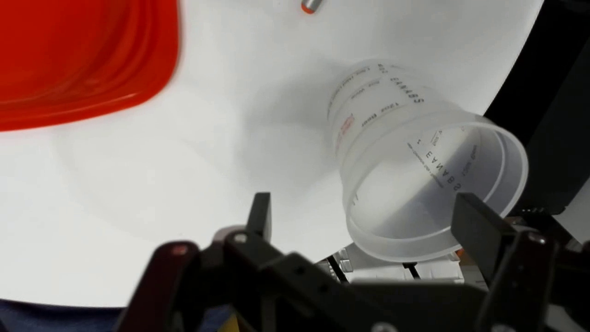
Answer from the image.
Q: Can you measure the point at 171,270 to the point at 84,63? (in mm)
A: The distance is about 171 mm.
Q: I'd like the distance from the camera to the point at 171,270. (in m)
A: It's about 0.097 m away.
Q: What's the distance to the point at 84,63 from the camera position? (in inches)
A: 8.1 in.
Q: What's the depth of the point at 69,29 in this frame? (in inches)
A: Roughly 7.6 in from the viewpoint.
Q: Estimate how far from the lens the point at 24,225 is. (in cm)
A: Somewhere near 29.6 cm.
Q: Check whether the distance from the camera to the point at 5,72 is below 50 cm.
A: Yes.
